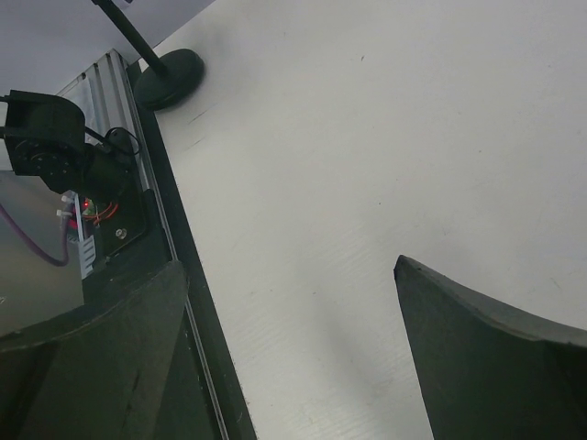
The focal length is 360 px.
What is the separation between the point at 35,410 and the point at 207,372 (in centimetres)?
29.7

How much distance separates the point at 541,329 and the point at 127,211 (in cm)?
45.9

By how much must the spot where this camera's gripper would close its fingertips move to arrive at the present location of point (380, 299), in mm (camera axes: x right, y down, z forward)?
(73, 45, 152)

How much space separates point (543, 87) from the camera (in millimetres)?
312

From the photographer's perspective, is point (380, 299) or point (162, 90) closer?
point (380, 299)

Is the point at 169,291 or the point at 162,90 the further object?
the point at 162,90

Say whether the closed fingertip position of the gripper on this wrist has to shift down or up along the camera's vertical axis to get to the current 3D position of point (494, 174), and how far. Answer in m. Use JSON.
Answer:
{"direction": "up", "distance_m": 0.060}

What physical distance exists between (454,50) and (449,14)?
0.052 metres

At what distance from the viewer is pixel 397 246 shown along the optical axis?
31.2 centimetres

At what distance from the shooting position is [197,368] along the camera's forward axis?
0.342 meters

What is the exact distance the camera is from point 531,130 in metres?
0.303

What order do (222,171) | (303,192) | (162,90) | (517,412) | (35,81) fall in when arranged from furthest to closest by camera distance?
(35,81) → (162,90) → (222,171) → (303,192) → (517,412)

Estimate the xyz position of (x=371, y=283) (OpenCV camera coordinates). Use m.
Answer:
(0.066, 0.051, 0.309)

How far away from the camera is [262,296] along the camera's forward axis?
1.133 ft

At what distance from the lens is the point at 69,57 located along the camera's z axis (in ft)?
2.039

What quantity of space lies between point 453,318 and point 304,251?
252mm

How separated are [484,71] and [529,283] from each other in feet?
0.678

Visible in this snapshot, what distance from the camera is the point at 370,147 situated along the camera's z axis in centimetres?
35.9

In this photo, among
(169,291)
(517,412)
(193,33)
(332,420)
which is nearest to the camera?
(517,412)

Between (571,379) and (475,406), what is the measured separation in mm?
35

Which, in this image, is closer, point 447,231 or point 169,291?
point 169,291

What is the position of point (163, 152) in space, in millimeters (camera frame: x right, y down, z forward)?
(-179, -99, 487)

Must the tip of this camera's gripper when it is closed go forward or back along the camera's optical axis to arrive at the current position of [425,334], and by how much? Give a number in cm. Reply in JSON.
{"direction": "back", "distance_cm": 3.2}

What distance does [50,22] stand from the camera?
0.572 m

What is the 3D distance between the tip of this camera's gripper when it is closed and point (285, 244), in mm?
207

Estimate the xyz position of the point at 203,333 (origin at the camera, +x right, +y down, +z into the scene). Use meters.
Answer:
(-0.091, 0.108, 0.356)

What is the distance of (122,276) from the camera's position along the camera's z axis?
42.0 centimetres
